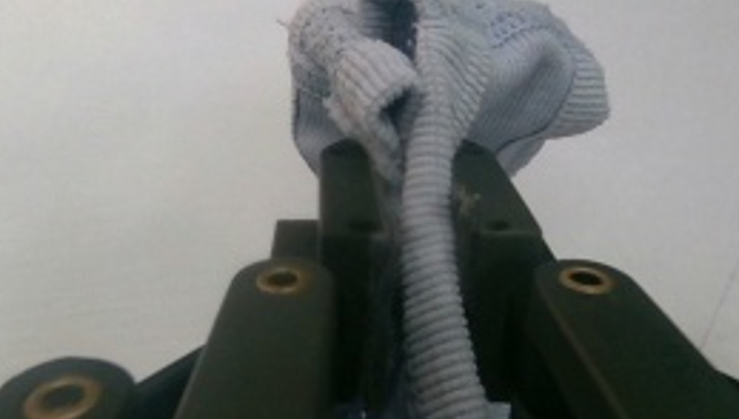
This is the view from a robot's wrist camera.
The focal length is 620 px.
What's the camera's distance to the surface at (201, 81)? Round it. Around 0.22 m.
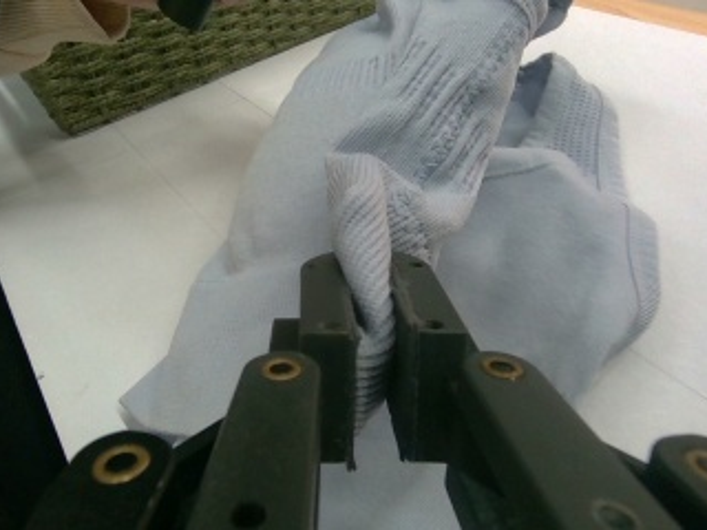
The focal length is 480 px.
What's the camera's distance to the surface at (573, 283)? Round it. Around 0.19 m.
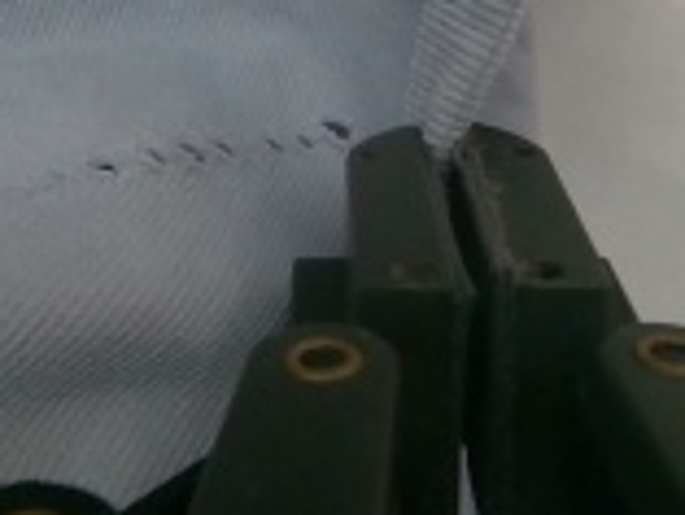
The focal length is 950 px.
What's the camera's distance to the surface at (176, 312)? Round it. Around 0.10 m.
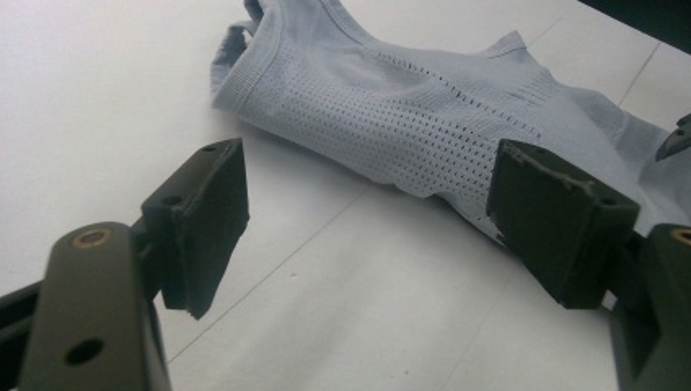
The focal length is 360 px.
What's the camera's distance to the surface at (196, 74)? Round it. Around 0.24 m.
